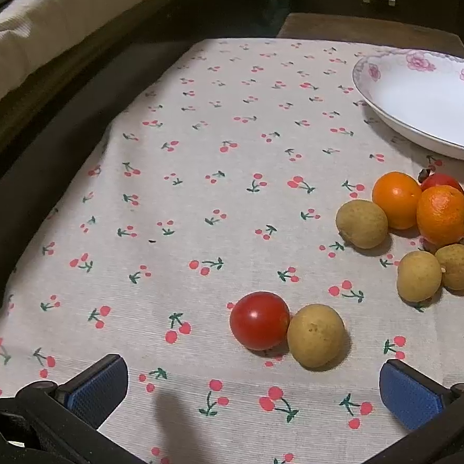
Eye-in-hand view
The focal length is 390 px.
(1) Viewing this photo upside down, on which side of the small tan fruit at (360, 222) does the red cherry tomato at (258, 321) appear: left or right?
Solution: right
(2) Someone facing the camera is told to glance toward the plate at (460, 110). With 12 o'clock straight ahead, should they glance nearer 9 o'clock or 3 o'clock?
Solution: 9 o'clock
(3) Which side of centre would the plate at (460, 110) appear on in a copy of this photo wrongly mirrored left-to-right once, right or left?
Solution: left
(4) A robot computes the horizontal offset from the red cherry tomato at (258, 321) to the small tan fruit at (360, 222) in image pixels, with x increasing rightward. Is that offset negative or positive?
Solution: positive
